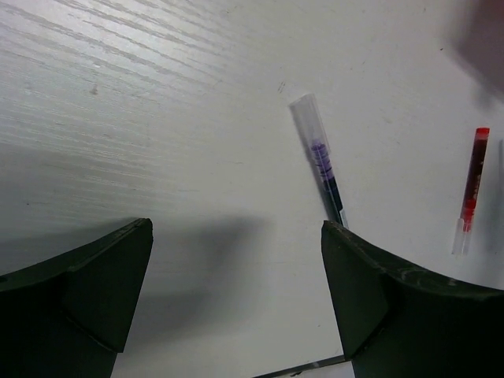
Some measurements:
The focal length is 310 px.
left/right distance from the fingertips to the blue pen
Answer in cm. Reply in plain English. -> Should be 4.0 centimeters right.
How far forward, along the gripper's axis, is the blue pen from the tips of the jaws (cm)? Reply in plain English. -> 7.7 centimeters.
